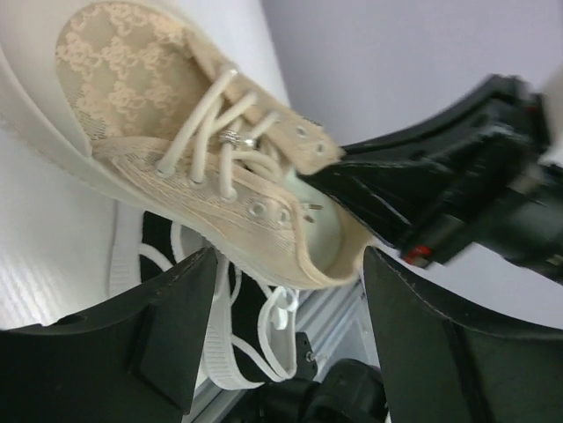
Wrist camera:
- the shoe at (121,92) separation from fingertips: 10 cm
